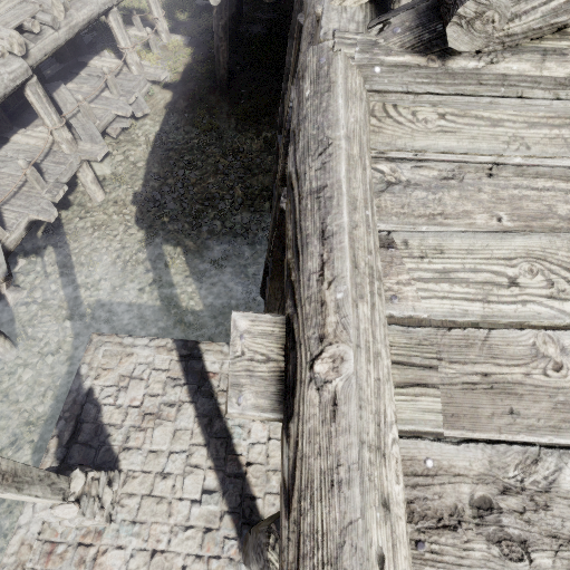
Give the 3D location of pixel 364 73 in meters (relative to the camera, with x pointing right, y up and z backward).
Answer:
(0.40, 1.08, -1.80)

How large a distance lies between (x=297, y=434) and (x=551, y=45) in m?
2.21

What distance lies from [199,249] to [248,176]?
284 centimetres

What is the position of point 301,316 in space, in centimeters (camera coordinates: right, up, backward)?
(6, -12, -138)

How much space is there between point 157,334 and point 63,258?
143 inches

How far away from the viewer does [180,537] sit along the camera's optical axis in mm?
5411

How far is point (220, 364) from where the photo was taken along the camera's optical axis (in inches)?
274

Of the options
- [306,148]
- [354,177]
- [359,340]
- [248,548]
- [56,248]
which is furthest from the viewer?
[56,248]

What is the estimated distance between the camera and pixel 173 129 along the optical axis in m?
11.3

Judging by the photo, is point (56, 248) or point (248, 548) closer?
point (248, 548)

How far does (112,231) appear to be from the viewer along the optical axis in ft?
31.9

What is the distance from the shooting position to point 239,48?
12.2m

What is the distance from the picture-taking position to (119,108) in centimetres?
1002

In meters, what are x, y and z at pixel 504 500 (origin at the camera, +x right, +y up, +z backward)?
(0.74, -0.73, -1.28)

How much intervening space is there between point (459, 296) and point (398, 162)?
718 mm

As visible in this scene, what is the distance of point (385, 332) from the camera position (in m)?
1.38

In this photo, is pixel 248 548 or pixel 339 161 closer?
pixel 339 161

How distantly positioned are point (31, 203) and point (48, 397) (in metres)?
4.39

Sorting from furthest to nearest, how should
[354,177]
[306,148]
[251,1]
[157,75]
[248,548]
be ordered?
[251,1]
[157,75]
[248,548]
[306,148]
[354,177]

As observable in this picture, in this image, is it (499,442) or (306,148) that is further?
(306,148)

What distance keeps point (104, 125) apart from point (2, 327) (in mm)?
6050

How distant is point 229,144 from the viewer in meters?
11.2

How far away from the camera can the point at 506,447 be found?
1.34 meters
